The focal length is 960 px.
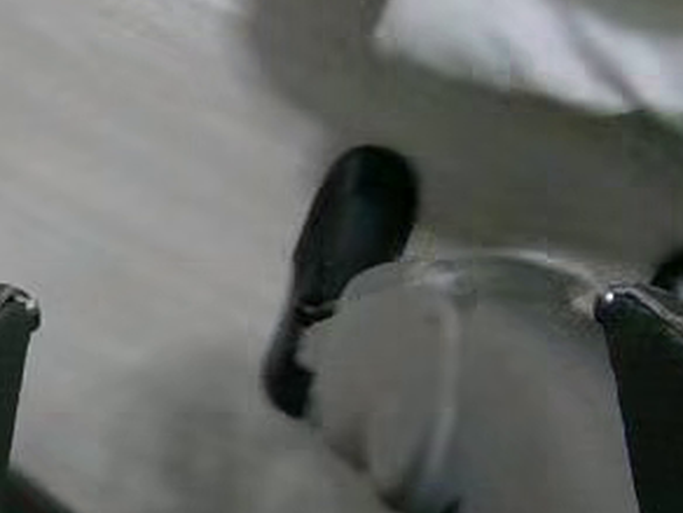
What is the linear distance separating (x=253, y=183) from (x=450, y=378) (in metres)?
0.355

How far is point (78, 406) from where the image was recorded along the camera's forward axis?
621 mm

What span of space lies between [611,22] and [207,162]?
0.317 m

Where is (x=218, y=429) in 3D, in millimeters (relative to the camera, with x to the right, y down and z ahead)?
(-82, 116, 639)

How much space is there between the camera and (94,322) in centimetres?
61.2

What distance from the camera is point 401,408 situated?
0.285 metres

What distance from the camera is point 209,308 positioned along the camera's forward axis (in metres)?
0.624

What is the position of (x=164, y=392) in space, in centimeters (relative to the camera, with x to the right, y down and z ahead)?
(-11.6, 8.9, 62.2)

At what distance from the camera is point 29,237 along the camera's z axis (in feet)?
1.961

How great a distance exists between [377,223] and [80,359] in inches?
8.47

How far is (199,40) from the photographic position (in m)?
0.589

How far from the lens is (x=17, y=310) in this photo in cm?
10.6

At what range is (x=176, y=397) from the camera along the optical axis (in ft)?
2.048

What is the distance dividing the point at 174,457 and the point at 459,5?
0.389 m

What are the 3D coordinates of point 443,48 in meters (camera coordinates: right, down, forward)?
(0.039, -0.080, 0.368)

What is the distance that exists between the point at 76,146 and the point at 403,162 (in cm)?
20.7

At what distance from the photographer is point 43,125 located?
1.925 ft

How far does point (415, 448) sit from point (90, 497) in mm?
421
